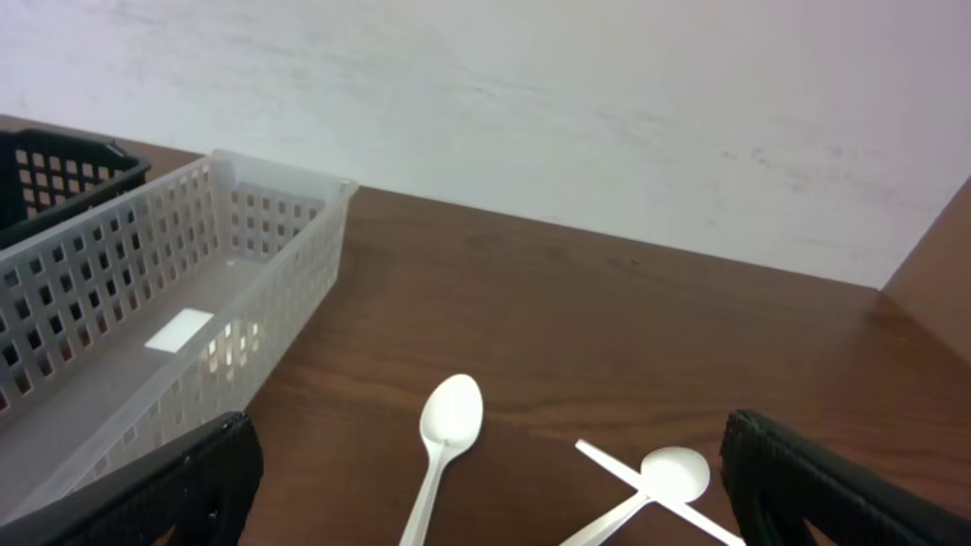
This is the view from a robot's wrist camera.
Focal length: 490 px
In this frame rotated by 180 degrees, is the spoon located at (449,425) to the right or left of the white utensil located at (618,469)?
right
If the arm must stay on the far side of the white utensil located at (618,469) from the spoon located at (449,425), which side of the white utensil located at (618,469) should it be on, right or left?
right
